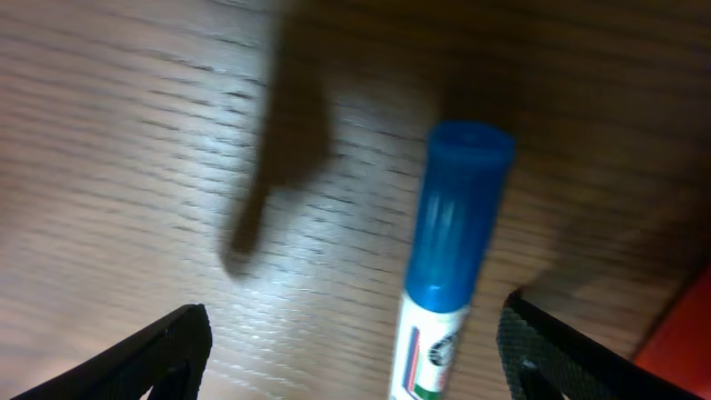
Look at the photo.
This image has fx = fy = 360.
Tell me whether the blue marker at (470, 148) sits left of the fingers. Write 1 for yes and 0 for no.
0
